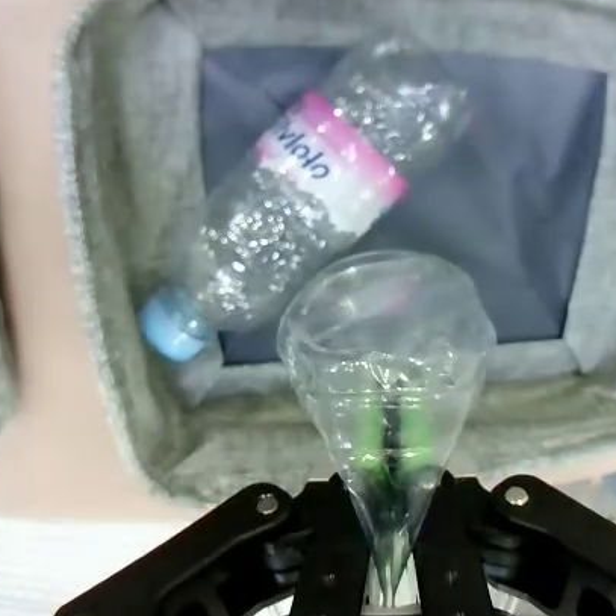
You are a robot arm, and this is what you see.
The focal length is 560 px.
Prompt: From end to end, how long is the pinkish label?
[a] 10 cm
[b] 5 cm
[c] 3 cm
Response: [b] 5 cm

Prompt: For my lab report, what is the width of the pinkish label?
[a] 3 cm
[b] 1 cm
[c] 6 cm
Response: [a] 3 cm

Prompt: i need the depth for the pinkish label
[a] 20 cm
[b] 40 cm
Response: [a] 20 cm

